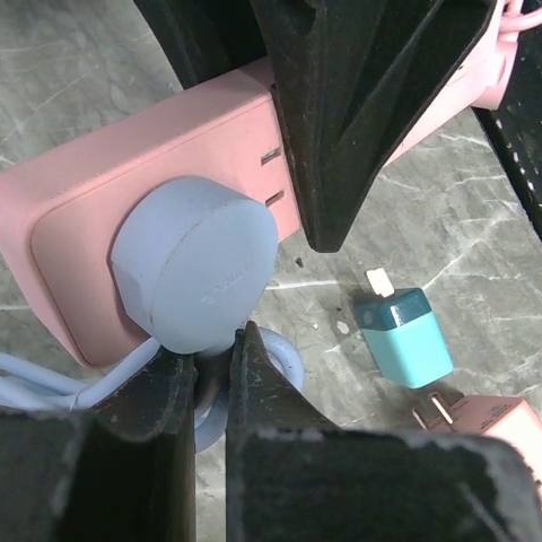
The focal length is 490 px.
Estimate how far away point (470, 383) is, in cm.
27.8
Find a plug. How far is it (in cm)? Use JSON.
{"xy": [500, 418], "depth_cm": 21.8}
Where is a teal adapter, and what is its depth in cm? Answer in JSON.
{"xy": [396, 322], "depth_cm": 23.4}
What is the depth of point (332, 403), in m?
0.268
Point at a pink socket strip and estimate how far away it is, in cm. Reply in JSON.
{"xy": [58, 202], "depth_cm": 9.3}
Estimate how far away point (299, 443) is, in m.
0.033
